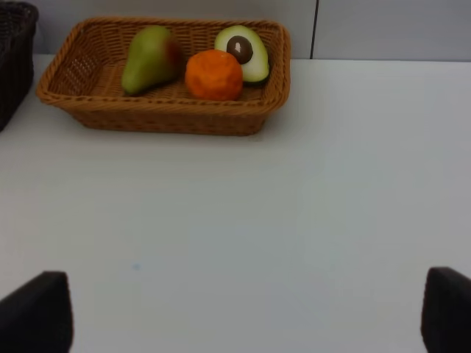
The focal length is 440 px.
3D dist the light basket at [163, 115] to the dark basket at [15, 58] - 20.3cm
